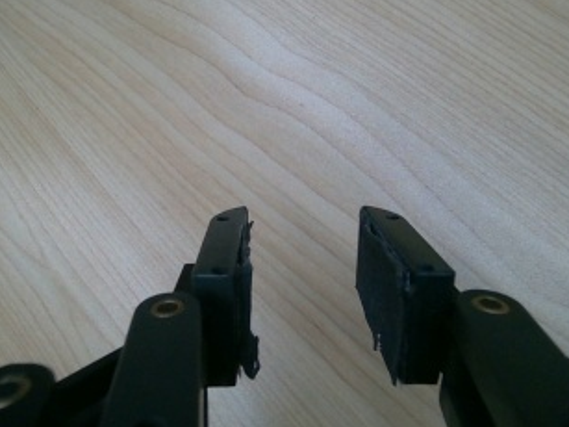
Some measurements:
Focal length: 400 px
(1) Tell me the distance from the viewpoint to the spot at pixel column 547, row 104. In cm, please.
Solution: Roughly 15.7 cm
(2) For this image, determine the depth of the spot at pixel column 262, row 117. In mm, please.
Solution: Roughly 166 mm
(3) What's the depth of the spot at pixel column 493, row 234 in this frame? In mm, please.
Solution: Roughly 148 mm
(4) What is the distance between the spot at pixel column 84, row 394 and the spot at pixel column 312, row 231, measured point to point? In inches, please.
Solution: Roughly 4.1 in
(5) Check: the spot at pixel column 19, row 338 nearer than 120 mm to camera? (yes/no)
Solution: No
